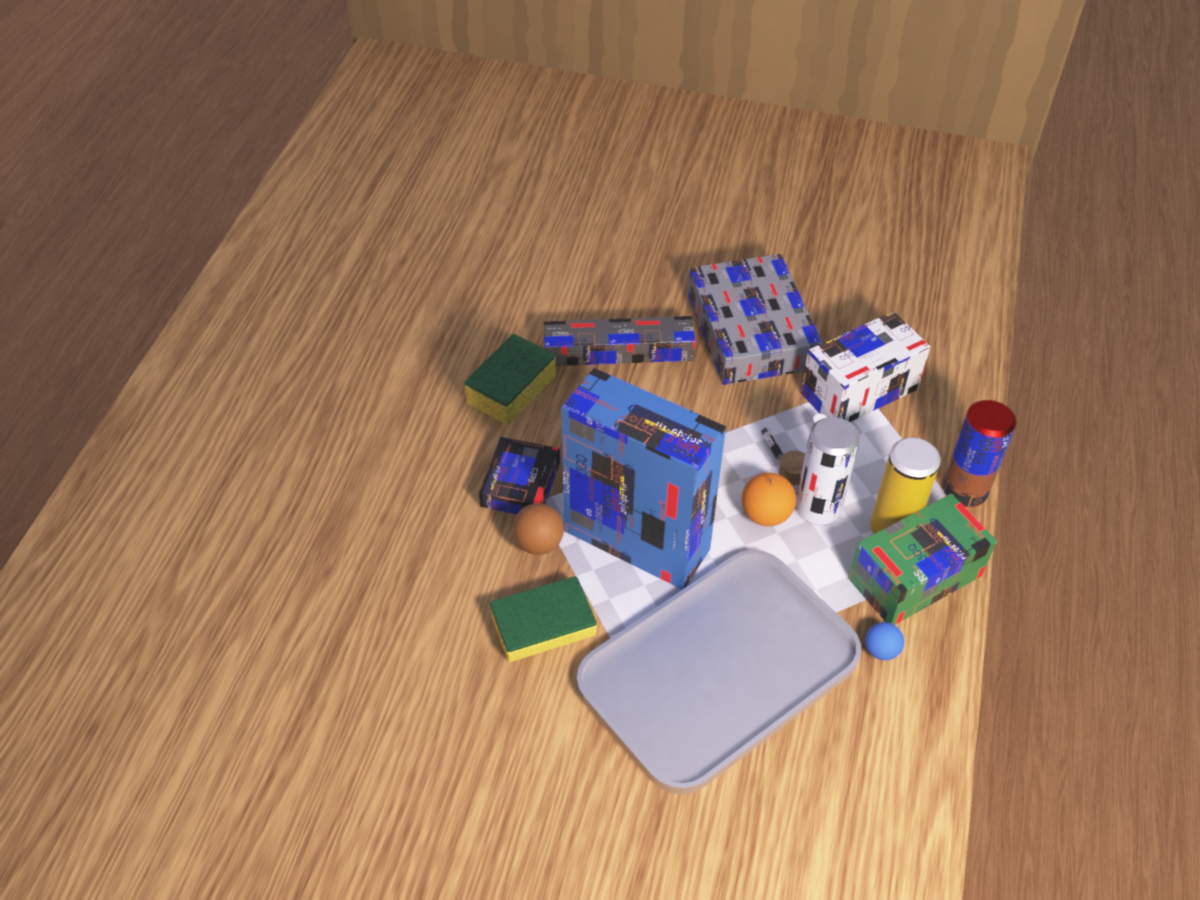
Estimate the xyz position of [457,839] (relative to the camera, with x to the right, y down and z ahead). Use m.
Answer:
(-0.136, 0.372, 1.247)

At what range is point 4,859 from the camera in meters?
1.231

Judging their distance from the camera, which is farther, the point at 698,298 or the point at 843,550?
the point at 698,298

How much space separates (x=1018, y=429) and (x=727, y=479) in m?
1.047

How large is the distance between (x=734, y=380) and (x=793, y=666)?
0.404 metres

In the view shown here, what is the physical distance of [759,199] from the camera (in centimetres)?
184.6

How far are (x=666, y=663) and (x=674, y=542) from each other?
0.416 ft

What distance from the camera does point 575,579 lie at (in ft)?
4.611

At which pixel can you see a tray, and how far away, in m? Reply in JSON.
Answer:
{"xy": [717, 670], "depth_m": 1.361}

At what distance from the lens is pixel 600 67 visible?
2.018m

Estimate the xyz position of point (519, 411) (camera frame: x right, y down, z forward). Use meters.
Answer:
(-0.098, -0.047, 1.583)

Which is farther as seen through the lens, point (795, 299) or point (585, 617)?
point (795, 299)

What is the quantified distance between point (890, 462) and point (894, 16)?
771 millimetres

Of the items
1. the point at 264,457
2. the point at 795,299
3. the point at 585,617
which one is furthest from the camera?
the point at 795,299

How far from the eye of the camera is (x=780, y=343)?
63.11 inches

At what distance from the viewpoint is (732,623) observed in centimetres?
139.8

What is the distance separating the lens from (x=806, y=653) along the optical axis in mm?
1375

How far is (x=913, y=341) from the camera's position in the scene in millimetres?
1561
